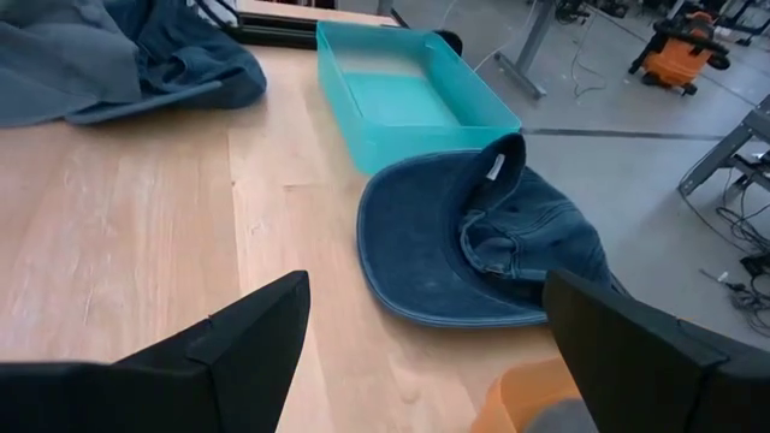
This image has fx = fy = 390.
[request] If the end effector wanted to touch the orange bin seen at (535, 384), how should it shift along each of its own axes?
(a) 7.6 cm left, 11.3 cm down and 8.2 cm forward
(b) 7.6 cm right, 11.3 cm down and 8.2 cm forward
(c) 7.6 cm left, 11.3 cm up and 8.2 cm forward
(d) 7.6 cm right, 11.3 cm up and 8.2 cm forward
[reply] b
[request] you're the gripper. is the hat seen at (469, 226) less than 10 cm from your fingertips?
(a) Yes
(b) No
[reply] b
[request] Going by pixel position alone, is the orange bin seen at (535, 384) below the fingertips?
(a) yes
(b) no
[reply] a
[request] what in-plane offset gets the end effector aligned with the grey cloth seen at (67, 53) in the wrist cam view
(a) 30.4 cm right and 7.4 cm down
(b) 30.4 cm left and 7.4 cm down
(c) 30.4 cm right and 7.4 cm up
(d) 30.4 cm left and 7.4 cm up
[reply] d
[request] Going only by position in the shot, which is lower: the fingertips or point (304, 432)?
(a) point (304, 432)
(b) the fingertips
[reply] a
